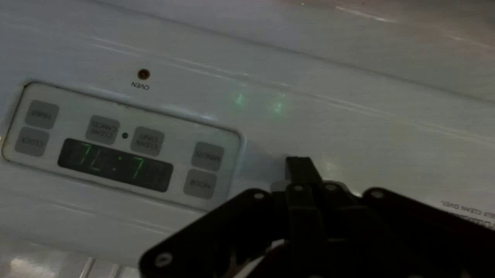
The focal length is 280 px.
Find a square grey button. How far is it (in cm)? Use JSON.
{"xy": [31, 142], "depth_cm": 17.9}
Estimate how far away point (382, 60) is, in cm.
26.5
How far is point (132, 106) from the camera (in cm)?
18.4
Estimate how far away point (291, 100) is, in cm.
18.8
